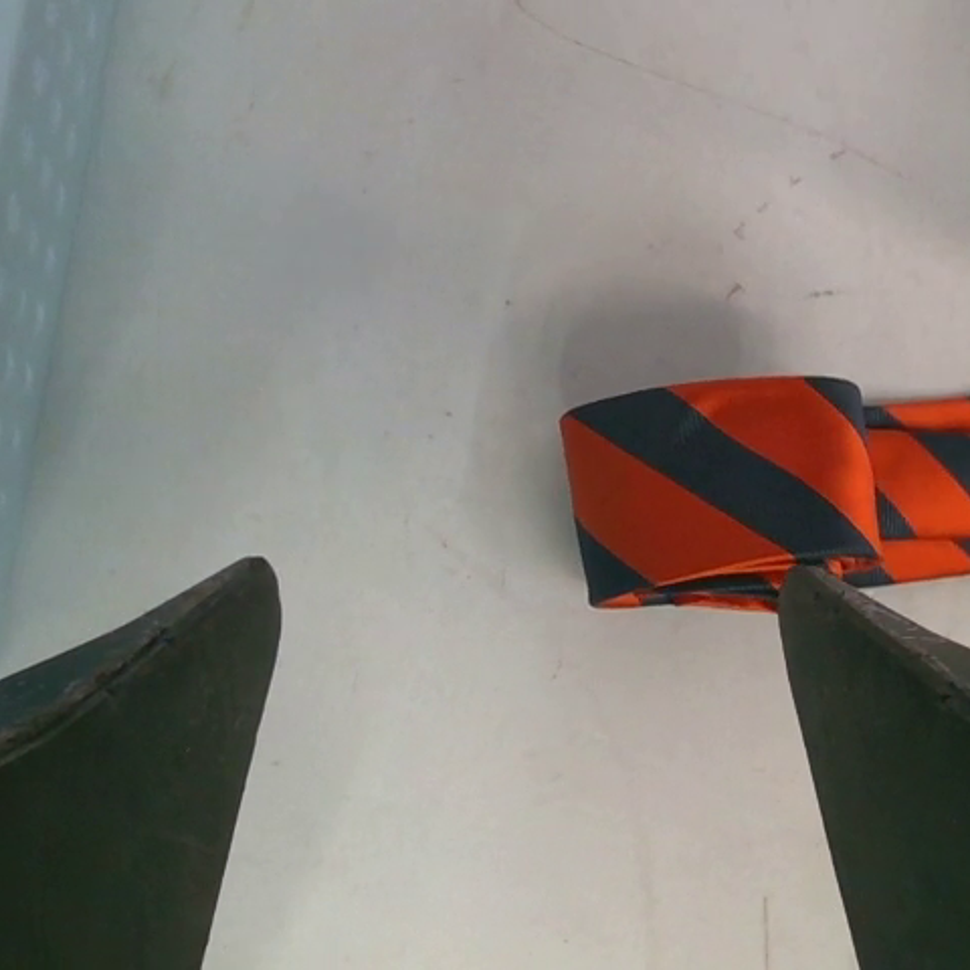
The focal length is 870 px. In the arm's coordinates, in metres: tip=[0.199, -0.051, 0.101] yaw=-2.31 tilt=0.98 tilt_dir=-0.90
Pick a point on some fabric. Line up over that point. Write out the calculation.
Fabric: pixel (746, 479)
Spot straight below the gripper: (442, 577)
Offset right in the image ≈ 0.066 m
Offset up in the image ≈ 0.024 m
Image right, in the arm's axes = (cos(yaw), sin(yaw)) = (cos(-2.31), sin(-2.31)) = (-0.674, -0.739)
Image up, in the arm's axes = (-sin(yaw), cos(yaw)) = (0.739, -0.674)
Move = offset right × image right + offset up × image up = 0.066 × (-0.674, -0.739) + 0.024 × (0.739, -0.674) = (-0.027, -0.065) m
New position = tip + move = (0.199, -0.051) + (-0.027, -0.065) = (0.172, -0.116) m
Length of the move = √((-0.027)² + (-0.065)²) = 0.070 m
Already lined up (within 0.02 m)? 0.070 ≥ 0.02, so no
